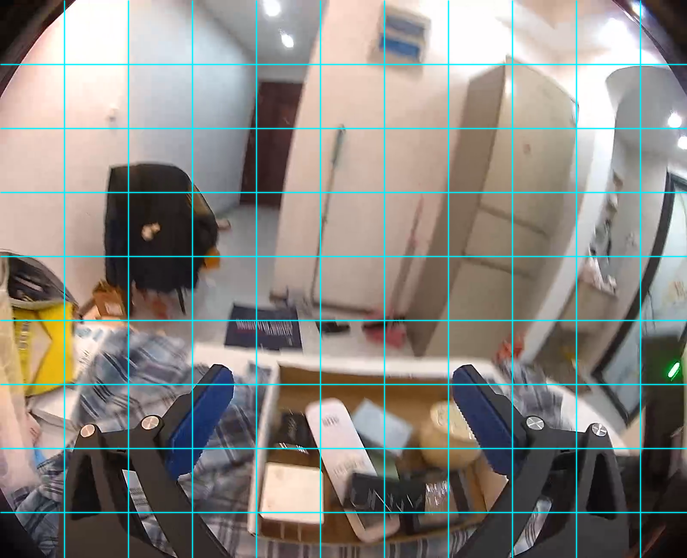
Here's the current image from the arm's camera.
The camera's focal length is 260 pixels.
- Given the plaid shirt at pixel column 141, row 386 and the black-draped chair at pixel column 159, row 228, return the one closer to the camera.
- the plaid shirt
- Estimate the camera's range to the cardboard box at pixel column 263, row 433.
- 19.2 cm
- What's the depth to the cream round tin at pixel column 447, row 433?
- 20.9 cm
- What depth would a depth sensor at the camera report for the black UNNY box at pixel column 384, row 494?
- 16.0 cm
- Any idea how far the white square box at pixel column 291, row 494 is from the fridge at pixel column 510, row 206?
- 130.2 cm
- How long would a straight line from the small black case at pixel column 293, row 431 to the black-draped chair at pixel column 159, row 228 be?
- 121.1 cm
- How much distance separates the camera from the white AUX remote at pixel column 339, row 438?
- 21.3 cm
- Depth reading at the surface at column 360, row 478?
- 16.7 cm
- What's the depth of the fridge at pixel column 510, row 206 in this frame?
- 100.6 cm
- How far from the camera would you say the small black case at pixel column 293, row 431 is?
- 21.5 cm
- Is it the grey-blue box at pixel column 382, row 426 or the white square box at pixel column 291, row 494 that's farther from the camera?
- the grey-blue box
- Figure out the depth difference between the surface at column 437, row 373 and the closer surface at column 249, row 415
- 14.0 cm
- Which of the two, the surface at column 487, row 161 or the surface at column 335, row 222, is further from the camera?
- the surface at column 335, row 222
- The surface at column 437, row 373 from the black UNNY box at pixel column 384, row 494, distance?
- 24.8 cm
